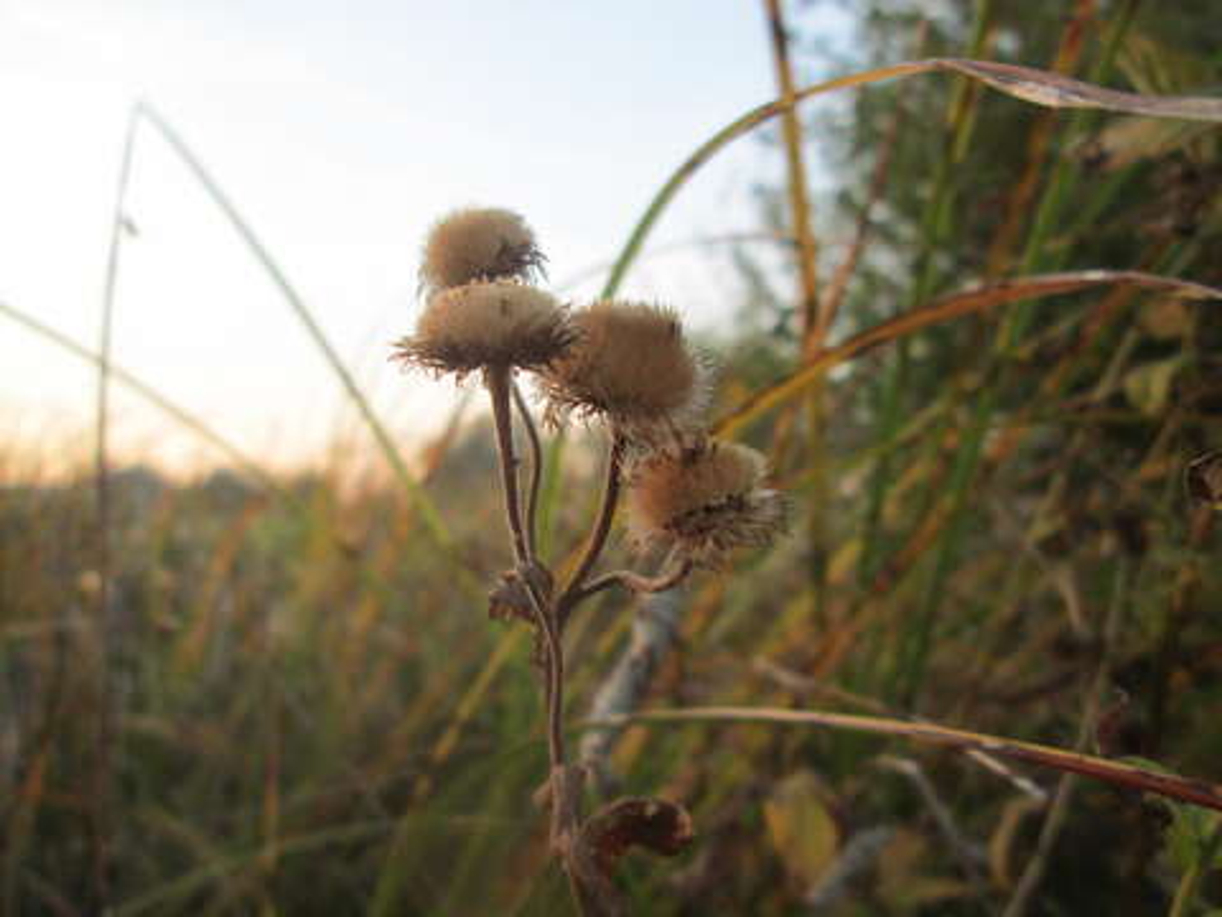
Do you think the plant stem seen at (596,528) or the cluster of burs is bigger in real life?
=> Probably the cluster of burs.
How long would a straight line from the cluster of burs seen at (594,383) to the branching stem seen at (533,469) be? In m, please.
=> Just about 0.014m.
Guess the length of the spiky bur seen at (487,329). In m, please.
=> Roughly 0.015m at its longest.
